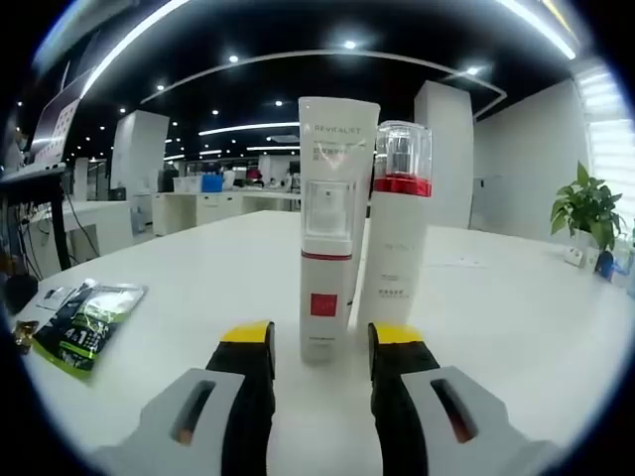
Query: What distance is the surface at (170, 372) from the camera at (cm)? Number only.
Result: 9.2
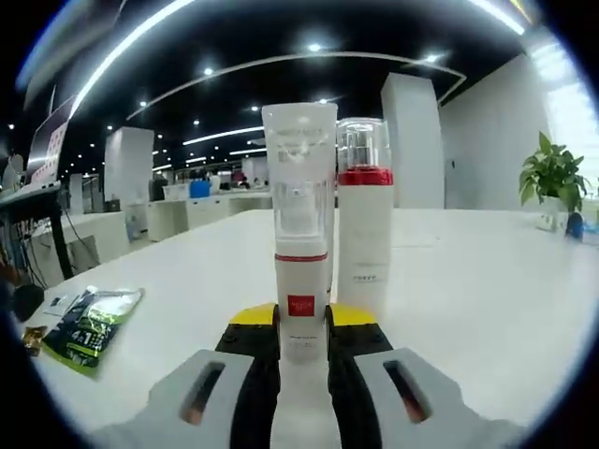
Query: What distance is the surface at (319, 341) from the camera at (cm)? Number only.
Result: 11.1
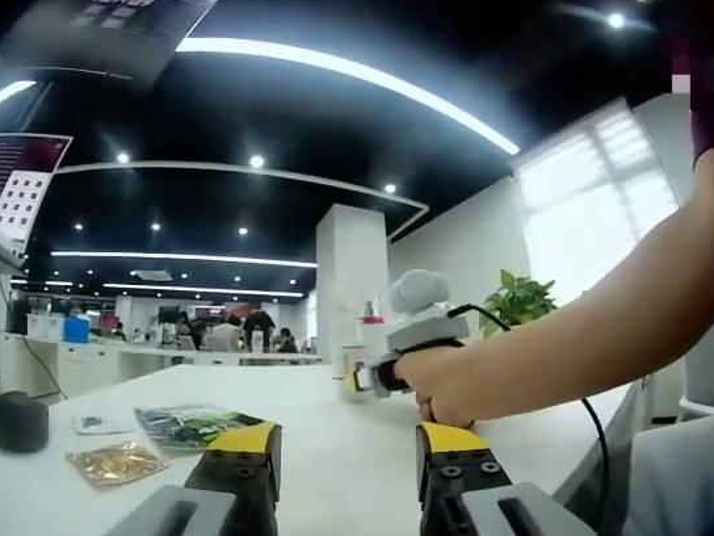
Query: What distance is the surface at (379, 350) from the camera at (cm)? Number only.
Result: 42.1
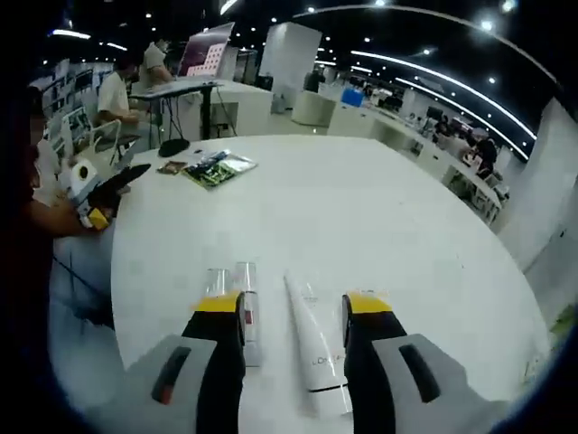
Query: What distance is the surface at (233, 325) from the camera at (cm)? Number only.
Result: 7.1
